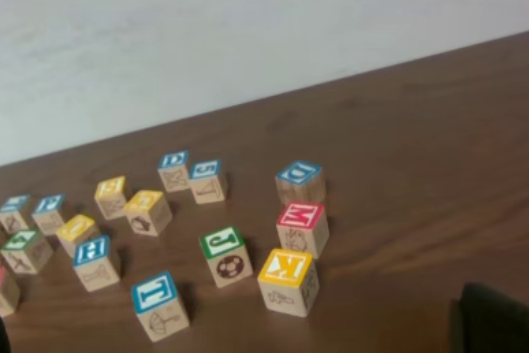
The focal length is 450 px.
Q: Scanning the photo bottom row first and moving up, which gets encountered earlier, the small pale wooden cube located at (149, 215) or the block located at (286, 278)?
A: the block
Q: Sliding the block located at (286, 278) straight sideways in the image until it meets the small pale wooden cube located at (149, 215), which direction would it travel: left or right?
A: left
Q: If the block located at (286, 278) were shoved sideways into the small pale wooden cube located at (149, 215), which side of the block located at (286, 278) would take the hit, left or right, as the camera sees it?
A: left
